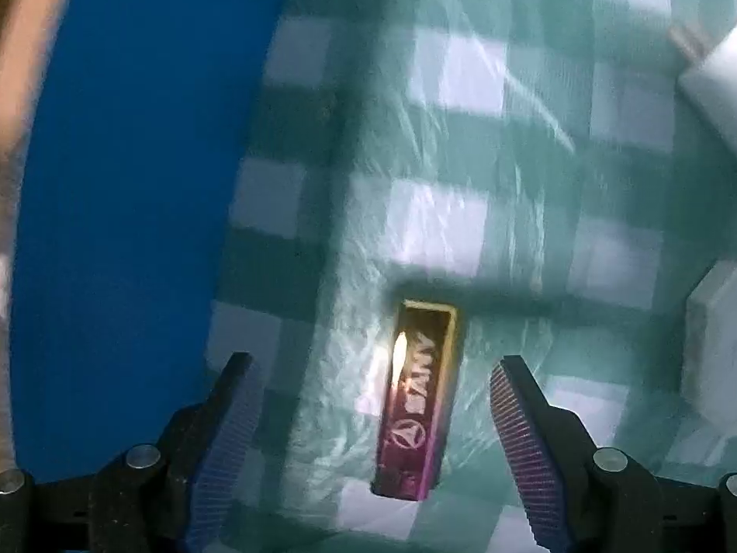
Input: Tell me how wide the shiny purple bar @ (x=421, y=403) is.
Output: approx. 2.5 cm
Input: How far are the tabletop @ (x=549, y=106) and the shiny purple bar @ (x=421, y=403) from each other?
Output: approx. 12.0 cm
